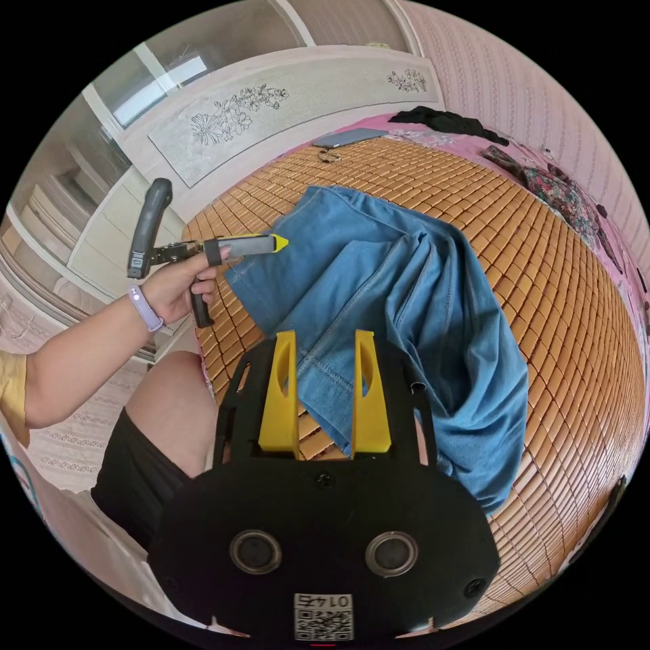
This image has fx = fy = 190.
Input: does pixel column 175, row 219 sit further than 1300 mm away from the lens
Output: No.
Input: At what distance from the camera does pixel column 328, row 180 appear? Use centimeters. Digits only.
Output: 39.6
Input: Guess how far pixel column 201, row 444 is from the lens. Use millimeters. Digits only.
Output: 238
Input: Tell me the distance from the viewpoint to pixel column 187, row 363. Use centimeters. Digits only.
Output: 29.3
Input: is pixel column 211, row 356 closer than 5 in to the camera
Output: No.
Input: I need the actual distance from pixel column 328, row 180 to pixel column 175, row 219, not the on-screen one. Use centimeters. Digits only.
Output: 81.0
